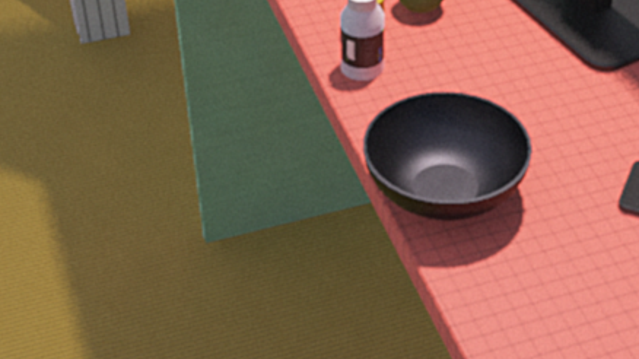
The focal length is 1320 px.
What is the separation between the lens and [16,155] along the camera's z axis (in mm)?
2715

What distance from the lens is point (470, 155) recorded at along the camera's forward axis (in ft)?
4.100

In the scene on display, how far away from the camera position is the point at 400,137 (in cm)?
124.8

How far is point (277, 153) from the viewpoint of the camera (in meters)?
2.426

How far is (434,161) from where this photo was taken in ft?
4.102

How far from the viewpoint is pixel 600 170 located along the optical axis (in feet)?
4.074

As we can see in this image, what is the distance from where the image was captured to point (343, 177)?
251.7 centimetres

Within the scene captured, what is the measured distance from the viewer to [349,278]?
8.001 feet
